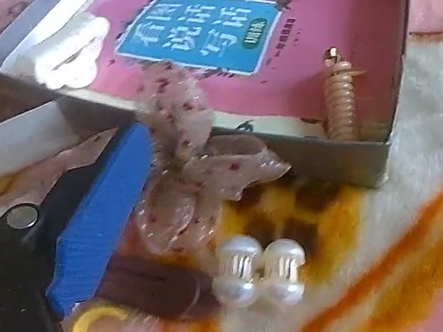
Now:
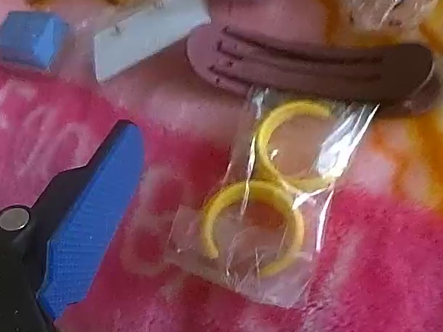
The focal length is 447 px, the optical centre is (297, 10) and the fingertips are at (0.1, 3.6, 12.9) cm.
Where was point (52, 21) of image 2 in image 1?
out of view
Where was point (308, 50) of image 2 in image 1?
[116, 259]
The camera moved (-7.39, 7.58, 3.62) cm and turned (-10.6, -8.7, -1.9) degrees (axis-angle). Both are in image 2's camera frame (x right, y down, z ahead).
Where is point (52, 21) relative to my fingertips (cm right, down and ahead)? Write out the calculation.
Same point in image 1: out of view, so can't triangulate
Depth ≈ 21.7 cm
Right of the camera ≈ -13.3 cm
Down from the camera ≈ 0.6 cm
Offset = (right, down, depth) − fingertips = (-13.3, 0.6, 21.7) − (0.1, 3.6, 12.9) = (-13.4, -3.0, 8.8) cm
Between the fingers? no
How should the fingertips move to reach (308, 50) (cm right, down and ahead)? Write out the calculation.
Same point in image 1: (116, 259)
Lens distortion: too large to triangulate
Depth ≈ 19.6 cm
Right of the camera = (x − centre x) × depth ÷ focal length = (308 − 297) × 19.6 ÷ 447 = 0.5 cm
Down from the camera = (y − centre y) × depth ÷ focal length = (50 − 10) × 19.6 ÷ 447 = 1.8 cm
Offset = (right, down, depth) − fingertips = (0.5, 1.8, 19.6) − (0.1, 3.6, 12.9) = (0.4, -1.8, 6.7) cm
Between the fingers? no
